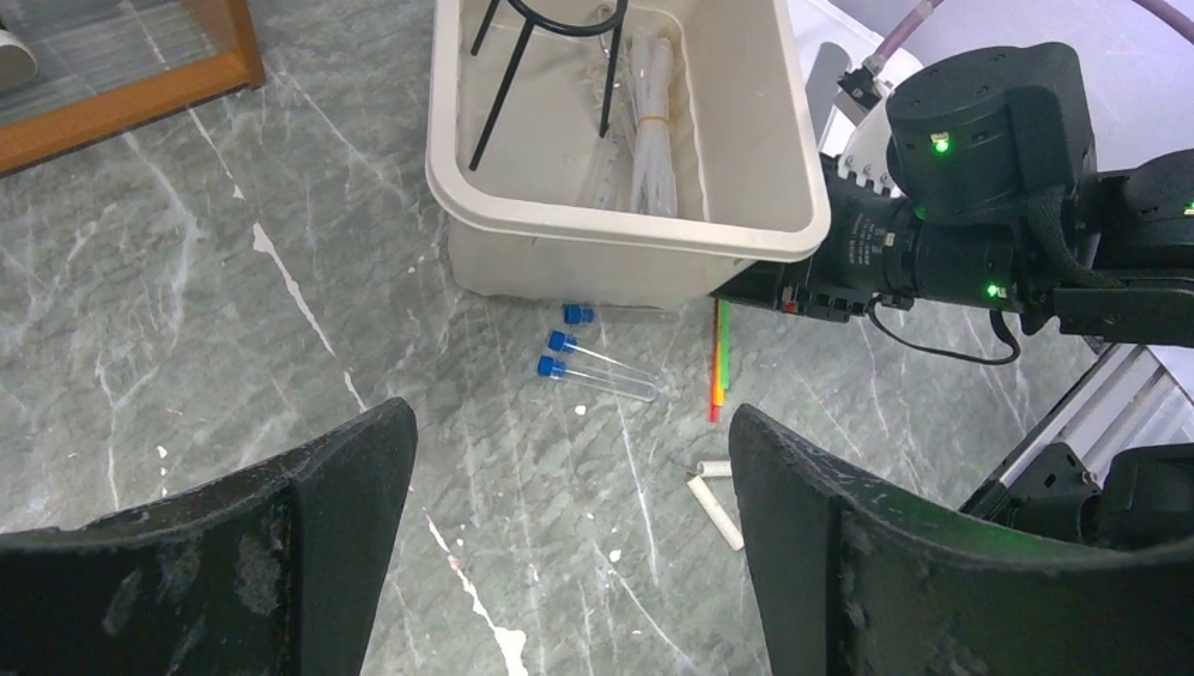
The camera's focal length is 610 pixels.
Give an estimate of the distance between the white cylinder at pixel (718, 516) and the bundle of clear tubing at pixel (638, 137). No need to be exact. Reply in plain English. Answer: My estimate is 273 mm.
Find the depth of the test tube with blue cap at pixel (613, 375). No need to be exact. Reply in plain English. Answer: Approximately 422 mm.
